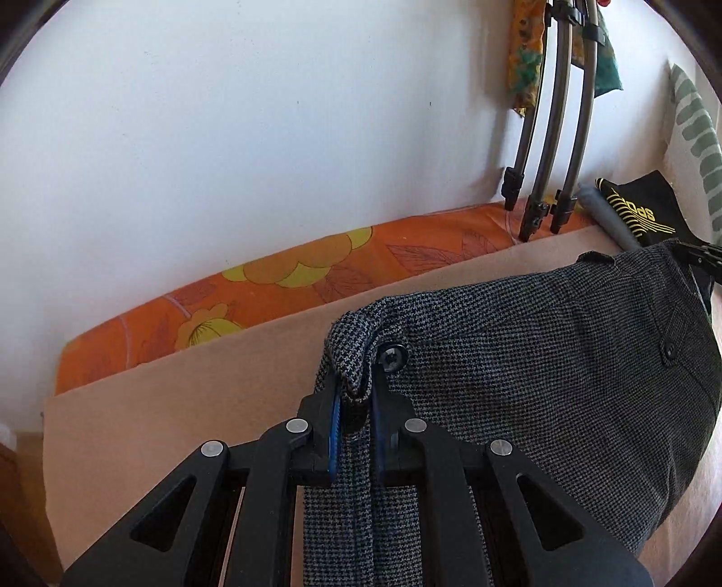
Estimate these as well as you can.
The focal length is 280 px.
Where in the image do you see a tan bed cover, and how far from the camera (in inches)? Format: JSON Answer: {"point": [180, 406], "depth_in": 7}
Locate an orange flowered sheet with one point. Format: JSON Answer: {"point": [271, 289]}
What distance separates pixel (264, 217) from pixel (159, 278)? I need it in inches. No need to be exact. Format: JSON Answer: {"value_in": 5}
